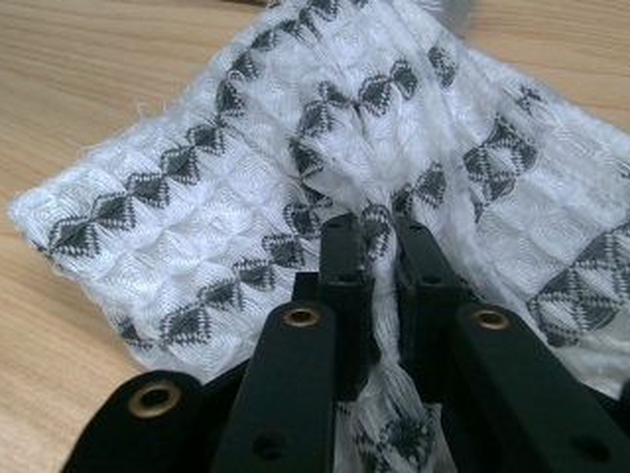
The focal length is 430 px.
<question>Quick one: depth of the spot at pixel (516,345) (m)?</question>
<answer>about 0.064 metres</answer>
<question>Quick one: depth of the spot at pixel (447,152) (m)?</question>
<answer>about 0.115 metres</answer>
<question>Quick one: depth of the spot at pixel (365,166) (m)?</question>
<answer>about 0.111 metres</answer>
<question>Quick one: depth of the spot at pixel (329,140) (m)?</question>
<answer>about 0.115 metres</answer>
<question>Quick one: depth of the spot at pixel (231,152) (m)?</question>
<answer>about 0.120 metres</answer>
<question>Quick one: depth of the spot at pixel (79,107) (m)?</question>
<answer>about 0.151 metres</answer>
